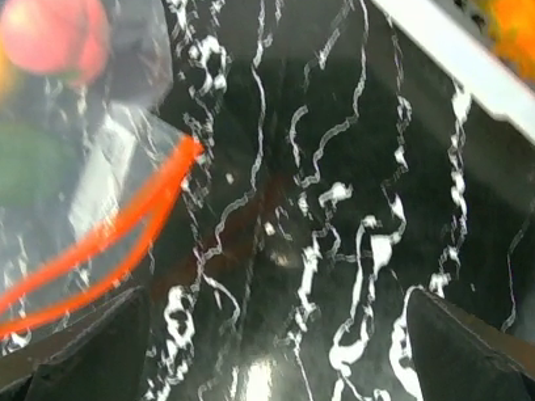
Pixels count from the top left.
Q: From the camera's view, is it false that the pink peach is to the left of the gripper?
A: no
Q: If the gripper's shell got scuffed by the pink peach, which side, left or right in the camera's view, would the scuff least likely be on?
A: right
